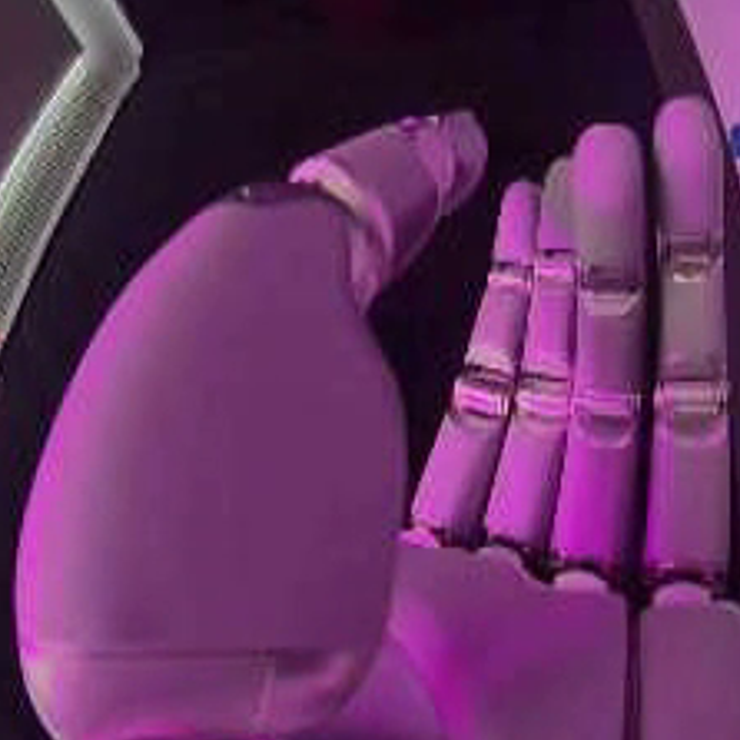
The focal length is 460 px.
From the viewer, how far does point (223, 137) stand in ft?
3.12

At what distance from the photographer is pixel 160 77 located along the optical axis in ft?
3.74

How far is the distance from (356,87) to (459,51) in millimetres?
222

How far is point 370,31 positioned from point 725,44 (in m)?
0.86

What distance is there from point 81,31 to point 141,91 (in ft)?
0.79

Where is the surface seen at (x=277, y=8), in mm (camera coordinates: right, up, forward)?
(-262, 776, 1043)

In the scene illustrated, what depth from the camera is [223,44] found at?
1076 mm

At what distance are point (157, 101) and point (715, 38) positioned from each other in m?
1.31

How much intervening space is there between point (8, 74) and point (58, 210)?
351mm

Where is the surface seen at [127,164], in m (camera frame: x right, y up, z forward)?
(-0.661, 0.424, 1.063)

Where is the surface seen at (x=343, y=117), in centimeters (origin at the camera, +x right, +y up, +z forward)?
(-5.6, 40.2, 84.1)

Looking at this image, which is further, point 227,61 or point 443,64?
point 227,61

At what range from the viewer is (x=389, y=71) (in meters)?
0.84

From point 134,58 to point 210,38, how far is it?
0.964 feet

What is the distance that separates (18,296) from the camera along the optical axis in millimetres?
1031

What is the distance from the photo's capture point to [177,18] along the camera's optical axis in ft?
4.02

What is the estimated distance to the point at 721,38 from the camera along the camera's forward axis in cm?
19.5

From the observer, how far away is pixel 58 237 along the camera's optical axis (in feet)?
3.55

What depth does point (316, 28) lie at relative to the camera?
960mm
